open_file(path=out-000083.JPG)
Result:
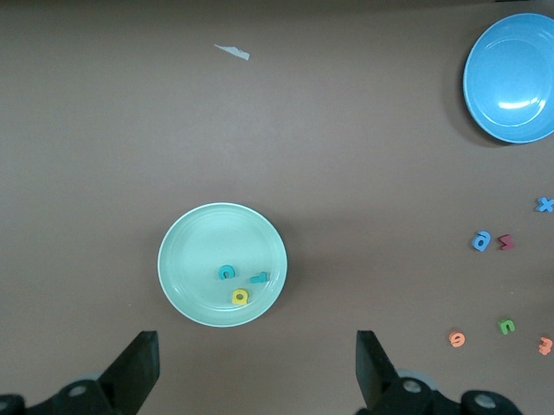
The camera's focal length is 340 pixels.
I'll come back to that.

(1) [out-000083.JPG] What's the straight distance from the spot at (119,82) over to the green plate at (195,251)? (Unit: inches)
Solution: 11.0 inches
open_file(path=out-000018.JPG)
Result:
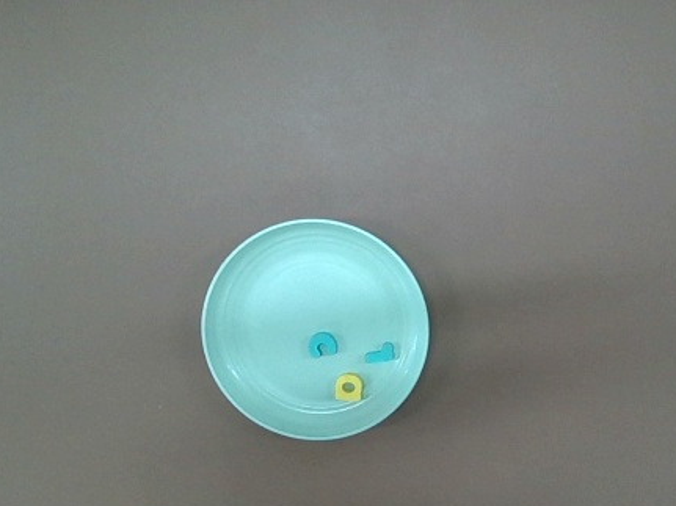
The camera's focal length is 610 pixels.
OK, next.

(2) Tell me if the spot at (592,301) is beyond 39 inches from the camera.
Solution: No
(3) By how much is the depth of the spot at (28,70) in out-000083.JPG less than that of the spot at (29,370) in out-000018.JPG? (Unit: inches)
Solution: 3.7 inches
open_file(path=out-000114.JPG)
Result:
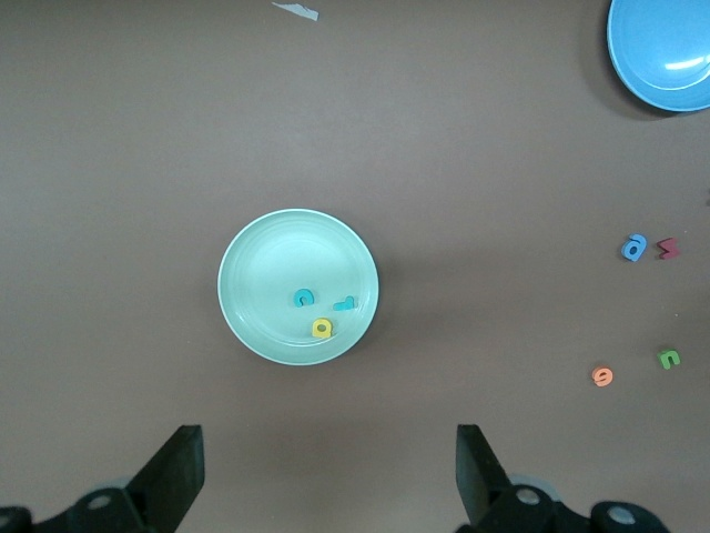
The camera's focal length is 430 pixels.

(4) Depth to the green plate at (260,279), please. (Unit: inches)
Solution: 21.6 inches
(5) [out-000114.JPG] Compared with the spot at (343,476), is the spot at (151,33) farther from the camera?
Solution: No
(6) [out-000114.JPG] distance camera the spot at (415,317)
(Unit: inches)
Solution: 22.3 inches
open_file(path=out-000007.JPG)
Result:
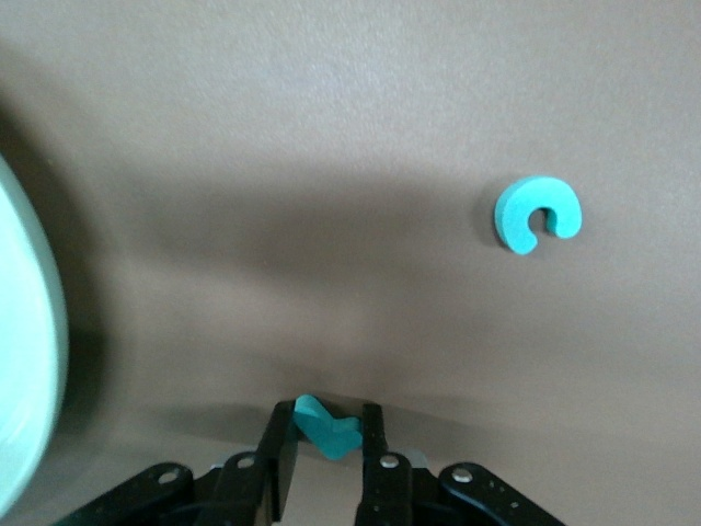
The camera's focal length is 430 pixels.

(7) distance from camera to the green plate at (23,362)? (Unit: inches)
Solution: 5.5 inches
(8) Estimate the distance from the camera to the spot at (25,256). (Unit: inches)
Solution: 4.3 inches
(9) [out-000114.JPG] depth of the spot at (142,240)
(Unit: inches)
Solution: 21.2 inches
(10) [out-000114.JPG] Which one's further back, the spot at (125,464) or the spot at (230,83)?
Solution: The spot at (125,464)
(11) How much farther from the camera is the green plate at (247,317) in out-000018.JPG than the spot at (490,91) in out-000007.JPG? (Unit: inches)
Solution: 16.9 inches
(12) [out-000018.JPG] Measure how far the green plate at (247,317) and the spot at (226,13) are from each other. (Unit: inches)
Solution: 10.2 inches
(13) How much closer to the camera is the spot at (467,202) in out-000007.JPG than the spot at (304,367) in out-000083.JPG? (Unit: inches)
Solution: 17.3 inches
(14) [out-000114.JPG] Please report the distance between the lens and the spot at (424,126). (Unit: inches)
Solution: 20.6 inches
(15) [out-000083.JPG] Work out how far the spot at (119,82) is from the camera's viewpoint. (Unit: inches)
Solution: 19.6 inches
